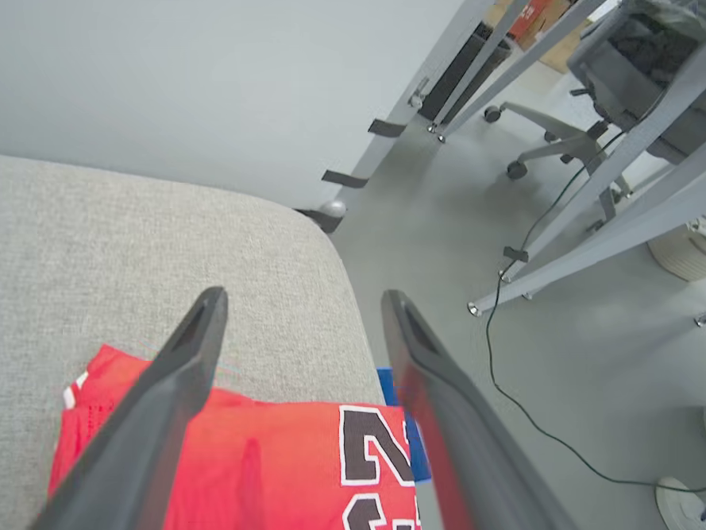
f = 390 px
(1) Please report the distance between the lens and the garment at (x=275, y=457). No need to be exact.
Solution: About 23cm.
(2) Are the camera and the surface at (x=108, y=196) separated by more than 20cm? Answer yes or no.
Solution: Yes.
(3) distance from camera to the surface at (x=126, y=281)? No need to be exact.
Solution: About 25cm.
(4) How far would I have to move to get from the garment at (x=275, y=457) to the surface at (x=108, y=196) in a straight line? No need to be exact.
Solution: About 23cm.
